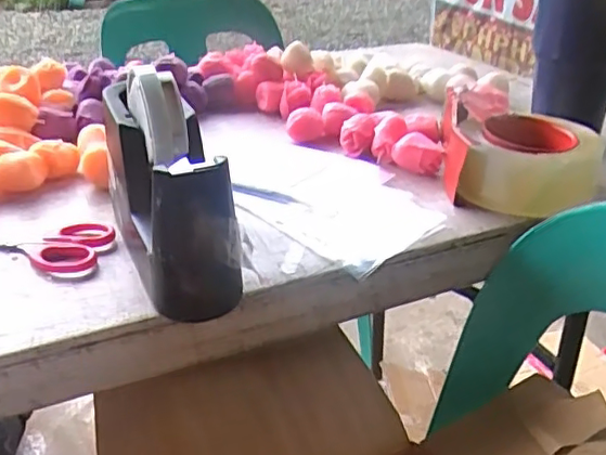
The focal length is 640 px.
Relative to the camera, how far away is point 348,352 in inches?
18.80

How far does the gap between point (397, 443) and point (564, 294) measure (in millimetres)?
174

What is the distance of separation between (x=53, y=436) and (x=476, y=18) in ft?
7.859

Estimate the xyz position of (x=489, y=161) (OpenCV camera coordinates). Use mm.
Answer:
(158, -56, 544)

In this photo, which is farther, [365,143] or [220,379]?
[365,143]

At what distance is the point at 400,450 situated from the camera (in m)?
0.476

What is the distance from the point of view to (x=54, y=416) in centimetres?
83.5

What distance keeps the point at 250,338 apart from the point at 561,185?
11.54 inches

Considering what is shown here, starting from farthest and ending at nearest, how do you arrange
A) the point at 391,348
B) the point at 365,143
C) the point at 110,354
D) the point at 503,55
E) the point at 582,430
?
the point at 503,55 → the point at 391,348 → the point at 365,143 → the point at 582,430 → the point at 110,354

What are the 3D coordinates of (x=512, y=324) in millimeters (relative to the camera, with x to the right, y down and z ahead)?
(170, 79, 521)

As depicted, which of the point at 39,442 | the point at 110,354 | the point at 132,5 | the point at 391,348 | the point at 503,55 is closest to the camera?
the point at 110,354

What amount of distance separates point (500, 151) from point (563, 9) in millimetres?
213

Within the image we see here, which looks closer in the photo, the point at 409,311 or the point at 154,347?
the point at 154,347

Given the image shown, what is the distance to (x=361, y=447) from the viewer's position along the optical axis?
462 millimetres

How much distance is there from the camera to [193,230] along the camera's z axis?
378 millimetres

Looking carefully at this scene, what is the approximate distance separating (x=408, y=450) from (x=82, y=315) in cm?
25.6

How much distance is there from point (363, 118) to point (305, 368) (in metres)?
0.301

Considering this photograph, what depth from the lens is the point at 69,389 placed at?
403 millimetres

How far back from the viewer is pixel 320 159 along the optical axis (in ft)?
2.034

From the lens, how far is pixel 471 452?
1.528 ft

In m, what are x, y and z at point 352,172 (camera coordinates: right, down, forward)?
(0.045, -0.049, 0.579)

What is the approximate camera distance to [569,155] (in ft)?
1.716
